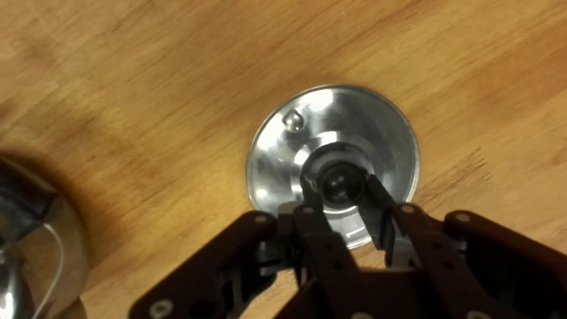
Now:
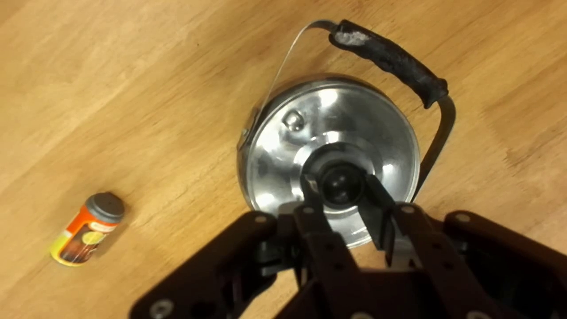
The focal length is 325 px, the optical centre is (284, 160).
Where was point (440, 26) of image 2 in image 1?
[165, 87]
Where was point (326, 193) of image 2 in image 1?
moved
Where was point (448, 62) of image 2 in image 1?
[185, 136]
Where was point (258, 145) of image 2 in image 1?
moved
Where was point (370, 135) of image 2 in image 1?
moved
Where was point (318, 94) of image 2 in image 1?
moved
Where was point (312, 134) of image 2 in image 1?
moved
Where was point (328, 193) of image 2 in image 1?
moved
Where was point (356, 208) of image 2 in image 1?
moved
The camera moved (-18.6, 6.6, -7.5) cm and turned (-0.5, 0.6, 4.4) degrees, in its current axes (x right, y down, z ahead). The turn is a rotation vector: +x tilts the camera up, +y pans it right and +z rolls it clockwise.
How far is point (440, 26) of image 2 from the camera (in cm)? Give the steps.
Same point in image 1: (165, 87)
Lens distortion: small
Corrected for the turn = (165, 87) rotated by (0.5, -0.6, -4.4) degrees = (155, 93)
Shift in x = 155 - 440 = -285 px
Pixels from centre = 155 - 284 = -129 px
Depth = (focal length * move right - pixels from centre * move ahead) / shift = (325 * (-18.6) - (-129) * (-7.5)) / (-285) = (-6045 - 967.5) / (-285) = -7012.5 / (-285) = 24.6 cm
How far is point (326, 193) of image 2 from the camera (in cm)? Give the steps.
Same point in image 1: it moved, so can't triangulate
Depth by eye ~ 16.4 cm
